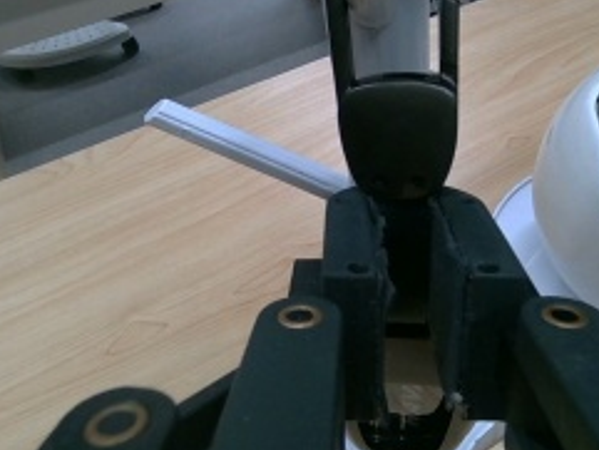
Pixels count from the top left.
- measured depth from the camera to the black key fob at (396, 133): 9 cm.
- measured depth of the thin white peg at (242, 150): 12 cm.
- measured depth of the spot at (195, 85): 165 cm.
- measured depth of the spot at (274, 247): 31 cm.
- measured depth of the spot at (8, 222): 37 cm.
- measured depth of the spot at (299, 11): 191 cm.
